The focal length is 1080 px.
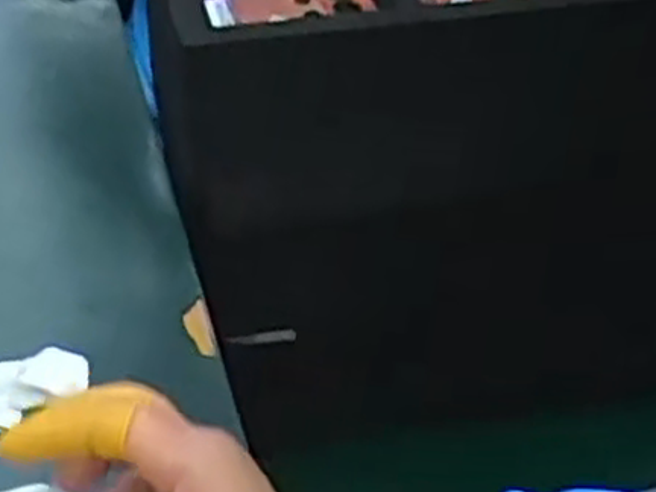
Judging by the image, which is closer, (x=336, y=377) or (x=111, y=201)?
(x=111, y=201)

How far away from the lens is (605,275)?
70.8 centimetres

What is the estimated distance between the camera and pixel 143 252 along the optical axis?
23.58 inches

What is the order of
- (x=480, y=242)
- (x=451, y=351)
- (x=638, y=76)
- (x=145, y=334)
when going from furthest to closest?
(x=451, y=351) → (x=480, y=242) → (x=638, y=76) → (x=145, y=334)

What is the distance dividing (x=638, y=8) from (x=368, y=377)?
11.86 inches

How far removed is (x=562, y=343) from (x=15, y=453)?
0.467 meters

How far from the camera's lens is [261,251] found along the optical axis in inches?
25.12

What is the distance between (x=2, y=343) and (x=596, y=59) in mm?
341

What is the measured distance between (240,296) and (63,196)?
0.128m

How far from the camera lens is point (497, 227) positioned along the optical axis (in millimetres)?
652

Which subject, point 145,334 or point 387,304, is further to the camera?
point 387,304

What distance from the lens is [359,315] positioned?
70.7 cm

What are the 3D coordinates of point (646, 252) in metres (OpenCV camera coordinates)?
(0.196, 0.005, 0.704)

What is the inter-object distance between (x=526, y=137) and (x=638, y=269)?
15.6cm

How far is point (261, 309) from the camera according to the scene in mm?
690

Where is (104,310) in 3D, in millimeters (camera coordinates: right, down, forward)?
(-118, 34, 560)

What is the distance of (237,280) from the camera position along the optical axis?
26.07 inches

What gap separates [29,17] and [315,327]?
1.139 feet

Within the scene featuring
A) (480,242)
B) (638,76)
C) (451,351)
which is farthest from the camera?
(451,351)

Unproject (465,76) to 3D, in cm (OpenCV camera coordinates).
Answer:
(7.1, -8.9, 58.8)

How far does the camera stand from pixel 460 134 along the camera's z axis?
1.970ft

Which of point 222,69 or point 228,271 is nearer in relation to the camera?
point 222,69

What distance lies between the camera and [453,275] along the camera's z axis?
2.250ft
